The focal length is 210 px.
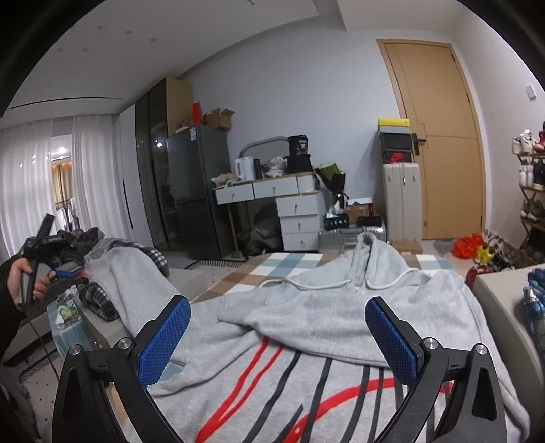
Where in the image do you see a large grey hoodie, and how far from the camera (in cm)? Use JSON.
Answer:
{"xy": [341, 307], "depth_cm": 37.7}

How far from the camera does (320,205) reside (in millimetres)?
1697

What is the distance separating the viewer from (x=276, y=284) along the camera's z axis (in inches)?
21.45

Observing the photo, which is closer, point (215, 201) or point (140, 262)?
point (140, 262)

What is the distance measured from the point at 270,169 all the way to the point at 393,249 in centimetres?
146.3

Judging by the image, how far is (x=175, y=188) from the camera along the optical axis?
2.103 meters

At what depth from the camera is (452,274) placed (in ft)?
1.095

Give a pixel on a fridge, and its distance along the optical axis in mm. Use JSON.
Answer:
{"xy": [198, 190], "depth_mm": 1993}

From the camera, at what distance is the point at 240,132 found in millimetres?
2157

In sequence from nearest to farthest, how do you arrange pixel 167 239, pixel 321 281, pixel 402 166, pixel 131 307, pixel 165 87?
pixel 131 307 < pixel 321 281 < pixel 402 166 < pixel 165 87 < pixel 167 239

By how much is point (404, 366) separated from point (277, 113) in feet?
7.594

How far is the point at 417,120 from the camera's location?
1.450m

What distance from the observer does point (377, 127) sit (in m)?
1.639

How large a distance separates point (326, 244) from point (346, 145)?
3.441 ft

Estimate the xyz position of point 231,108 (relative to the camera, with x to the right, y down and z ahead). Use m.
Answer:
(-0.557, -1.502, 2.098)

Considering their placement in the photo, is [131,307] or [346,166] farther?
[346,166]

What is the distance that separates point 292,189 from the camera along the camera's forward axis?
1.678 meters

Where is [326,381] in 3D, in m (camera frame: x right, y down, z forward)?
(0.068, 0.206, 0.239)

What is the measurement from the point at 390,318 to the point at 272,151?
2.145 meters

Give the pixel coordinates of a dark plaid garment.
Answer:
(99, 303)
